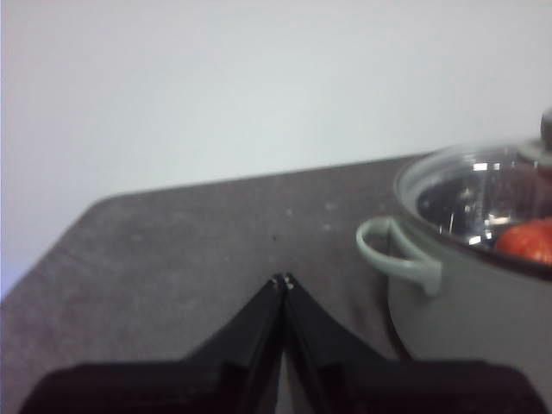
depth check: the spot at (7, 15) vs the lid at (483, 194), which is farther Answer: The spot at (7, 15).
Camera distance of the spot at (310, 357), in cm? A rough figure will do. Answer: ~8cm.
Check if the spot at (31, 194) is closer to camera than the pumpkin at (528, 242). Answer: No.
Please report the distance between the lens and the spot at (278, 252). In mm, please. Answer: ~521mm.
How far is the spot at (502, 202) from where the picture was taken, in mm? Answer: ~374mm.
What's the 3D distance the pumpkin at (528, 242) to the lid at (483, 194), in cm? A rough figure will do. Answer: ~9cm.
